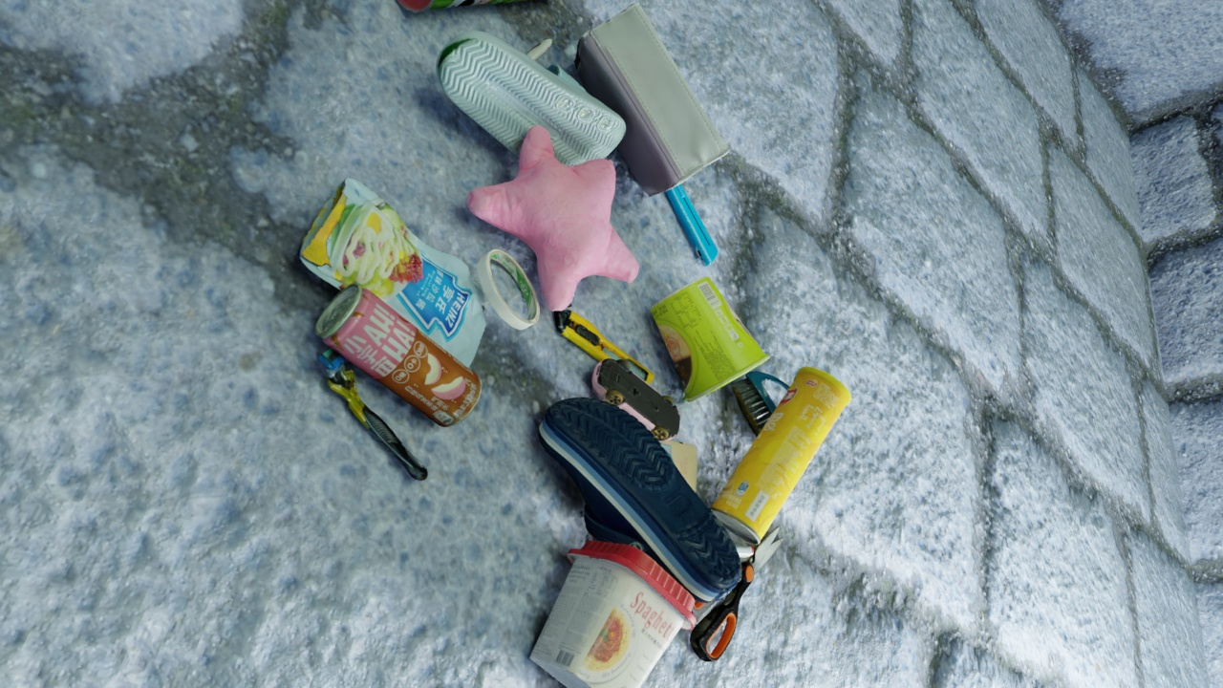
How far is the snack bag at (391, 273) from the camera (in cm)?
80.9
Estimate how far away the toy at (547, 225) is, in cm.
93.0
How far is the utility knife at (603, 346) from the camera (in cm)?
97.8
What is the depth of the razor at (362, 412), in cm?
75.7
